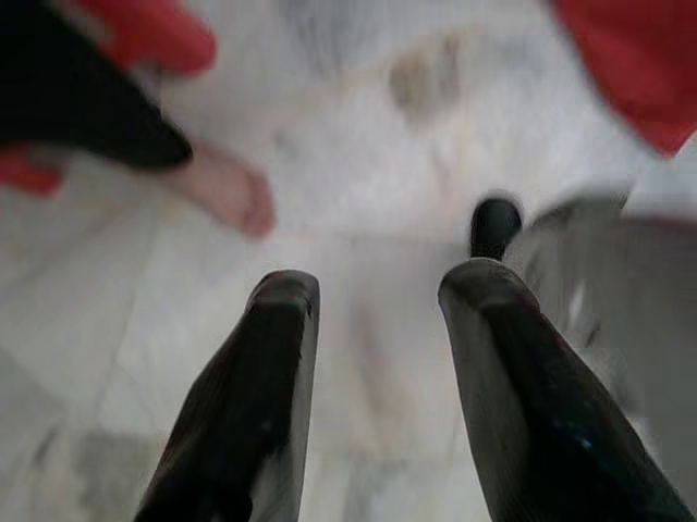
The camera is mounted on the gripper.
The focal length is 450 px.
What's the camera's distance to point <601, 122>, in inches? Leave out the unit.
23.2

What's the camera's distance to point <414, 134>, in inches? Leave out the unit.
23.6

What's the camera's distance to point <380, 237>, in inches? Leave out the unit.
24.0

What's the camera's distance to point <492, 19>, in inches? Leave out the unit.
23.0

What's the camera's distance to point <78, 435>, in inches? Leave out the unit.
25.4

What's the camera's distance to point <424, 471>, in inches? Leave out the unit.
24.7

